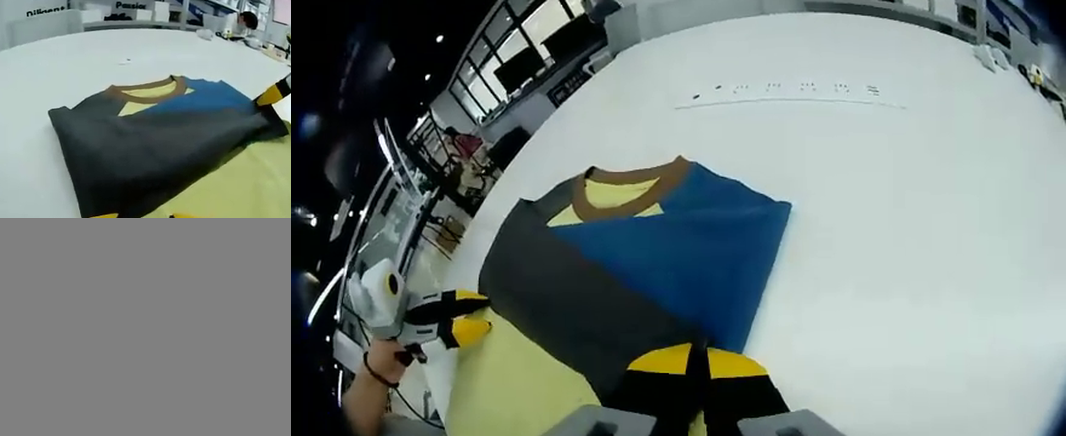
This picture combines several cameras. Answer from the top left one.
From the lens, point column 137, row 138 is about 17.7 cm away.
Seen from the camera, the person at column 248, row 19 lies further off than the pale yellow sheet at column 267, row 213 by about 152.0 cm.
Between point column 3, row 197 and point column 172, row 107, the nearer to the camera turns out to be point column 3, row 197.
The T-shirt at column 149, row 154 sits 15.8 cm from the camera.
